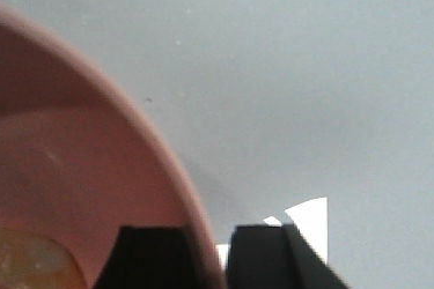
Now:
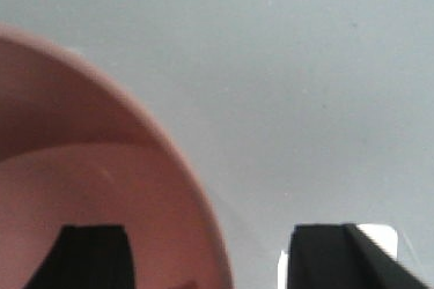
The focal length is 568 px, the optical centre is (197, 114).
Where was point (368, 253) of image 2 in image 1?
on the gripper
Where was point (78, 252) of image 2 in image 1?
on the gripper
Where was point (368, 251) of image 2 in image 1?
on the gripper
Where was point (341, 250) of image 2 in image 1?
on the gripper
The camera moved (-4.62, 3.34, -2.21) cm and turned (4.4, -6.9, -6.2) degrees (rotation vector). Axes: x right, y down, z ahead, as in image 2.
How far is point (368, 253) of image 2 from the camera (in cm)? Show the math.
Match in image 1: it moves with the camera, so can't triangulate
Depth ≈ 9.7 cm
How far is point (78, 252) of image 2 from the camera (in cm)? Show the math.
Match in image 1: it moves with the camera, so can't triangulate
Depth ≈ 11.1 cm
